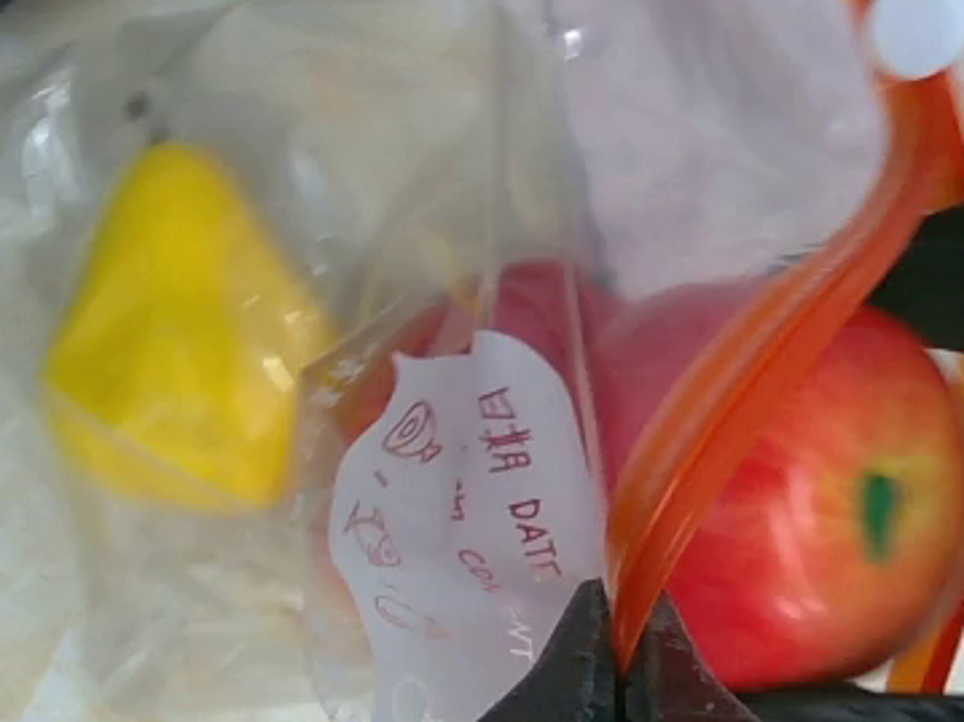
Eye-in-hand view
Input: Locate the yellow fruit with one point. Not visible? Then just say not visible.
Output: (178,358)
